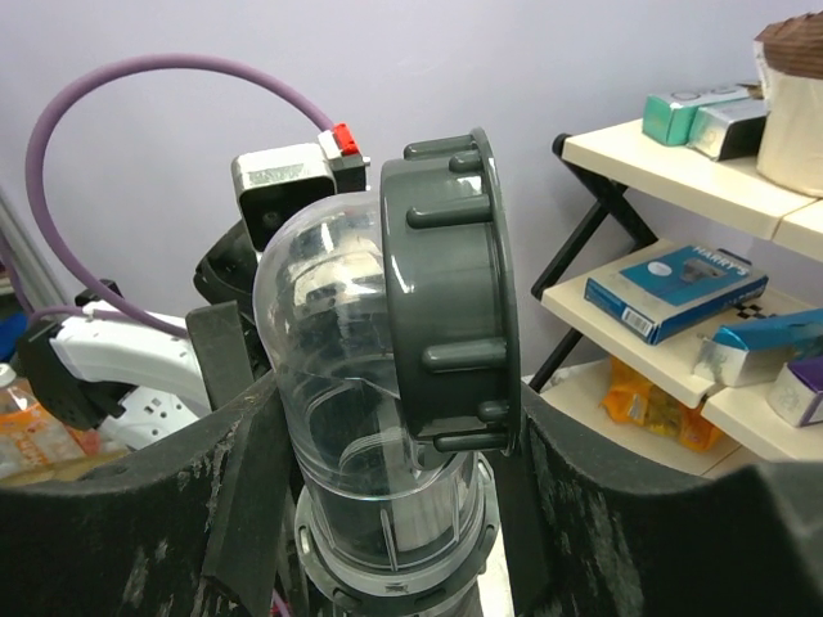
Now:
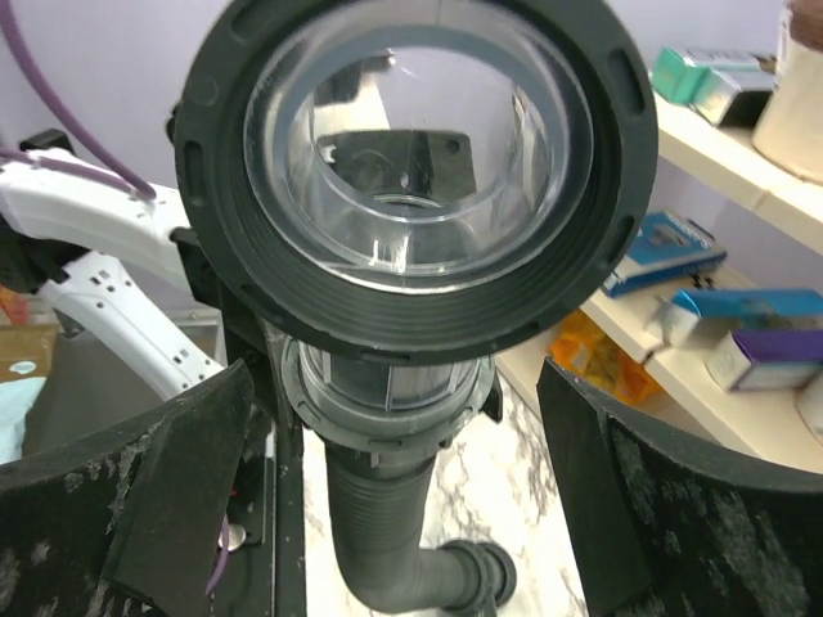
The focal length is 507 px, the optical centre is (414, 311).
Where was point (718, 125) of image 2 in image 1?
[718, 159]
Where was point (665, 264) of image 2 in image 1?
[701, 300]
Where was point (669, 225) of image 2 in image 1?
[699, 258]
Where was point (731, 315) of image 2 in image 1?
[782, 344]
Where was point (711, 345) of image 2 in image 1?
[769, 379]
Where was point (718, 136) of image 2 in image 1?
[719, 170]
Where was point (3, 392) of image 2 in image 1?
hidden
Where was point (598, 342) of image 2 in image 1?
[652, 390]
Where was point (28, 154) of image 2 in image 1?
[83, 309]
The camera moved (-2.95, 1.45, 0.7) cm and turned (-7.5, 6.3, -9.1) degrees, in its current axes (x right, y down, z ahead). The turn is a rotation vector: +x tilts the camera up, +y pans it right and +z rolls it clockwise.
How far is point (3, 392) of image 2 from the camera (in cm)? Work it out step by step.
In image 1: hidden, so can't triangulate
Estimated depth ≈ 62.2 cm
